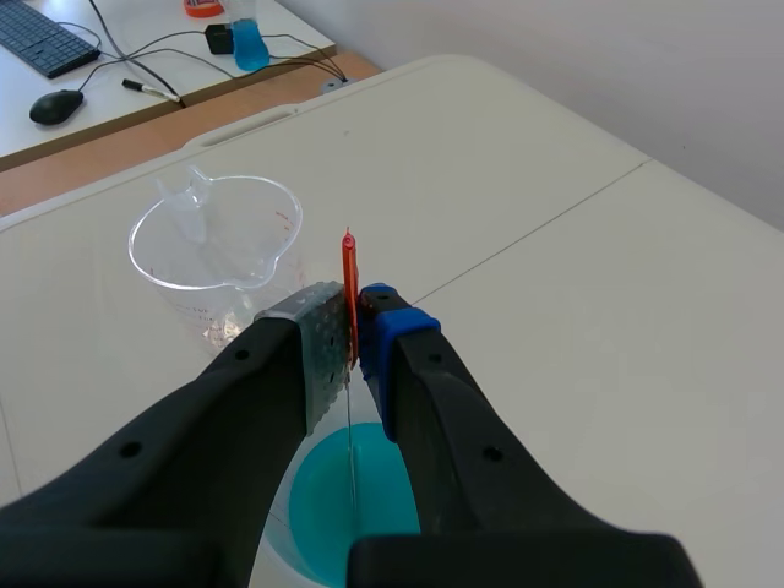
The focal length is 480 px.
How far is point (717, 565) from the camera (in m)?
0.247
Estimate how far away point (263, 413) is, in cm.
8.8
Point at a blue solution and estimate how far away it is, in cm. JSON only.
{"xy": [320, 501], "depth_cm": 23.4}
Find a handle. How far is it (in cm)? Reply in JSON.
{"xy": [278, 113], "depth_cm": 49.9}
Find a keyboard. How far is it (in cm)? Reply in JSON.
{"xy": [33, 37], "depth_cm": 101.0}
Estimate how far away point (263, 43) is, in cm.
96.3
